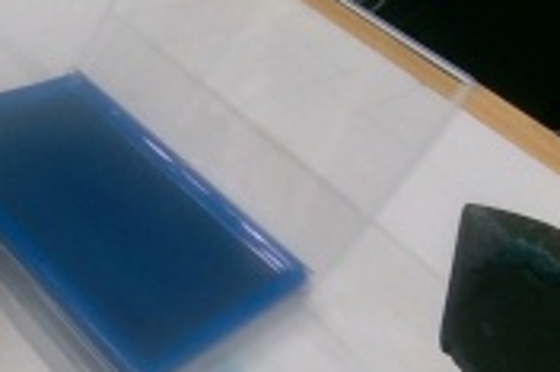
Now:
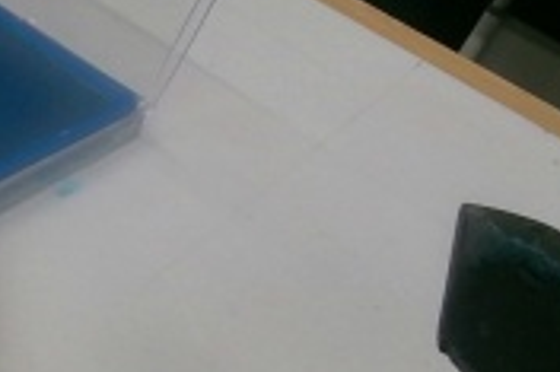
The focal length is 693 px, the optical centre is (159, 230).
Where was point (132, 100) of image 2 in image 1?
[303, 272]
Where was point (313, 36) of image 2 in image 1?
[482, 171]
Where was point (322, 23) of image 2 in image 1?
[492, 154]
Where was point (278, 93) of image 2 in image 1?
[448, 249]
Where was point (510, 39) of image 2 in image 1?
out of view
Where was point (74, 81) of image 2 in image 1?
[241, 244]
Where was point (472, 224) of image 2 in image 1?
on the gripper
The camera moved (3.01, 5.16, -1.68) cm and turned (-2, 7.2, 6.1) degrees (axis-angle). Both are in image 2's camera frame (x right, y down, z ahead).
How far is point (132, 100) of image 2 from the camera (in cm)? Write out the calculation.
In image 1: (303, 272)
Lens distortion: small
Without the rotation = (303, 272) rotated by (2, -7.2, -6.1) degrees = (216, 237)
Parallax in y = 237 - 100 = 137 px
Pixels from centre = 237 - 230 = 7 px
Depth = (focal length * move down - pixels from centre * move ahead) / parallax = (693 * 5.16 - 7 * (-1.68)) / 137 = (3575.88 - (-11.76)) / 137 = 3587.64 / 137 = 26.2 cm
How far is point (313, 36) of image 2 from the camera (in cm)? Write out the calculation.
In image 1: (482, 171)
Lens distortion: small
Without the rotation = (482, 171) rotated by (2, -7.2, -6.1) degrees = (374, 122)
Parallax in y = 122 - 36 = 86 px
Pixels from centre = 122 - 230 = -108 px
Depth = (focal length * move down - pixels from centre * move ahead) / parallax = (693 * 5.16 - (-108) * (-1.68)) / 86 = (3575.88 - 181.44) / 86 = 3394.44 / 86 = 39.5 cm
